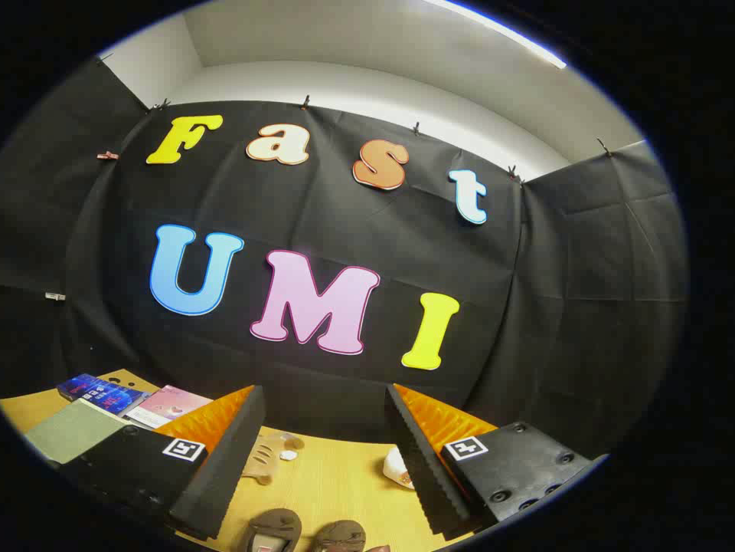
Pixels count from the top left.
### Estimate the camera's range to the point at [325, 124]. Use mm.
851 mm

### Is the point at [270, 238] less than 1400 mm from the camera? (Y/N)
Y

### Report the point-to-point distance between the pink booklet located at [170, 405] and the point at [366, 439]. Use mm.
670 mm

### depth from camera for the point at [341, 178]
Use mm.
824 mm

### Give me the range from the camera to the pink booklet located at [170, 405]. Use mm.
399 mm

